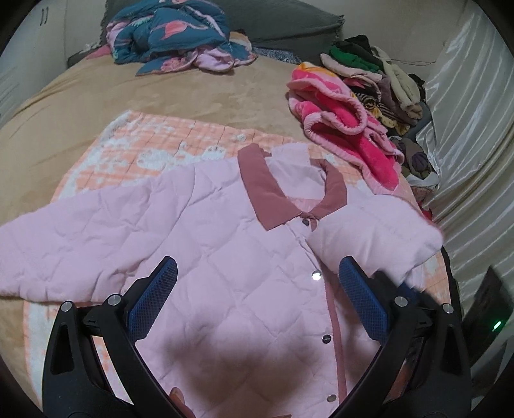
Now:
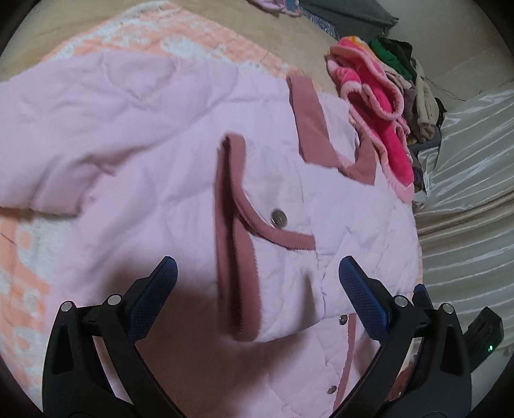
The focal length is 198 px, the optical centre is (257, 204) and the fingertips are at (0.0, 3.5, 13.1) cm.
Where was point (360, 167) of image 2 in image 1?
[326, 202]
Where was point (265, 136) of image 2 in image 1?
[225, 220]
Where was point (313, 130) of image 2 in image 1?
[266, 195]
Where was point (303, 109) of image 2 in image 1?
[252, 181]
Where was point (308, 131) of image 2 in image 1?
[262, 199]
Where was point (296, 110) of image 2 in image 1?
[247, 185]
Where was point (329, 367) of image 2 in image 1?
[318, 379]
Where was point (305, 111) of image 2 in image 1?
[254, 182]
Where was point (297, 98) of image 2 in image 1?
[246, 174]
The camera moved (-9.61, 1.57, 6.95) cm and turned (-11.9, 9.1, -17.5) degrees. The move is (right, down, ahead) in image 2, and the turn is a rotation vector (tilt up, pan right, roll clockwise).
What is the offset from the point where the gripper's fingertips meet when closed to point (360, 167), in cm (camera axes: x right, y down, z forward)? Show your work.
Same point in image 1: (326, 202)
Lens distortion: too large to triangulate
Depth ~ 30.3 cm
Right of the camera ~ 17.8 cm
Down from the camera ~ -6.5 cm
Offset = (right, down, depth) - fingertips = (17.8, -6.5, 30.3) - (0.0, 3.5, 13.1) = (17.8, -10.0, 17.2) cm
Between the fingers? no
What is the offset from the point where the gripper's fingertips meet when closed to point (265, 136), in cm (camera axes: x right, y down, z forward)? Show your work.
Same point in image 1: (225, 220)
Lens distortion: small
With the camera's turn undone = (225, 220) rotated by (11.9, -9.1, 17.5) degrees = (194, 163)
Disparity in x = 194 - 265 = -71 px
Pixels from centre = 194 - 257 = -63 px
Depth = (focal length * move right - pixels from centre * move ahead) / disparity = (198 * (-9.61) - (-63) * 6.95) / (-71) = (-1902.78 - (-437.85)) / (-71) = -1464.93 / (-71) = 20.6 cm
Right of the camera ~ 0.9 cm
Down from the camera ~ -7.4 cm
Offset = (right, down, depth) - fingertips = (0.9, -7.4, 20.6) - (0.0, 3.5, 13.1) = (0.9, -10.9, 7.5) cm
Between the fingers? no
